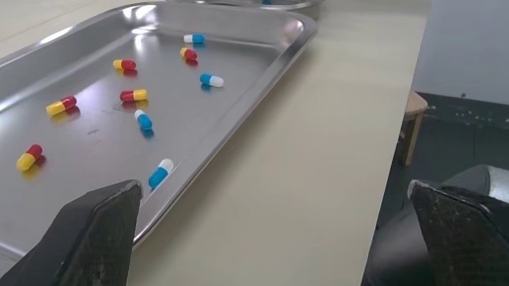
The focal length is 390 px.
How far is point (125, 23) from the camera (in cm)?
37.8
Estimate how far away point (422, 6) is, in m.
0.424
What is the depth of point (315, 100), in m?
0.262
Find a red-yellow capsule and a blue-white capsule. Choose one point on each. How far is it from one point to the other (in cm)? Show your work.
Red-yellow capsule: at (68, 102), depth ~ 27.1 cm
Blue-white capsule: at (208, 79), depth ~ 28.8 cm
Difference in the image plane ~ 9.9 cm
Depth difference = 28.8 - 27.1 = 1.7 cm
Straight-line distance = sqrt(difference in the image plane**2 + depth difference**2) = sqrt(9.9**2 + 1.7**2) = 10.0 cm
